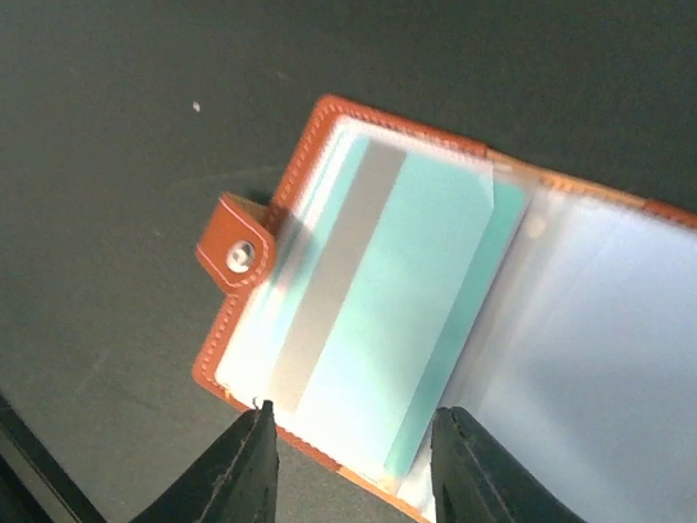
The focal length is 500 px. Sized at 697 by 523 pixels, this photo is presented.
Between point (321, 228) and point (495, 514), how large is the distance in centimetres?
10.8

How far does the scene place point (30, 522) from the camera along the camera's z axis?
0.600 feet

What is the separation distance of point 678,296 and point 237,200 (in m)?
0.129

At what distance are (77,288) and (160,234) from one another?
4.2 cm

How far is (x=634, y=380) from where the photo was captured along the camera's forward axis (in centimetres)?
12.5

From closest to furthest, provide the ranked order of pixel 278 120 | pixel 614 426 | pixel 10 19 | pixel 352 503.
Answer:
pixel 614 426, pixel 352 503, pixel 278 120, pixel 10 19

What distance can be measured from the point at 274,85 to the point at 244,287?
0.079 metres

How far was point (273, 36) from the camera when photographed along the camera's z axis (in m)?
0.182

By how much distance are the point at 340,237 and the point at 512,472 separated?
0.097 m

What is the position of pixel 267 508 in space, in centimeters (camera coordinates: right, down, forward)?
(-1.5, 4.6, 9.2)

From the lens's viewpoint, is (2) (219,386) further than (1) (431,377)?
Yes

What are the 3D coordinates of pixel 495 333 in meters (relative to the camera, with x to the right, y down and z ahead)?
(0.040, 0.019, 0.137)

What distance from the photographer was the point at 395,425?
141mm

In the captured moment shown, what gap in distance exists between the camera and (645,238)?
130mm

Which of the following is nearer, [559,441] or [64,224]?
[559,441]

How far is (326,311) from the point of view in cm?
15.3

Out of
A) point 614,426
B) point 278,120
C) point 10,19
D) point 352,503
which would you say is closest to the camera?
point 614,426

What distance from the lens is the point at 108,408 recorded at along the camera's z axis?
18.0 centimetres

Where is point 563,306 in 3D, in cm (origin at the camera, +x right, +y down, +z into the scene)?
(5.7, 1.2, 13.3)

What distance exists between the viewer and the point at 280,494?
0.155m

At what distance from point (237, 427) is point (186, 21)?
17.5 centimetres

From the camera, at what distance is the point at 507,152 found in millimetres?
151

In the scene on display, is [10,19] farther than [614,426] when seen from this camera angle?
Yes
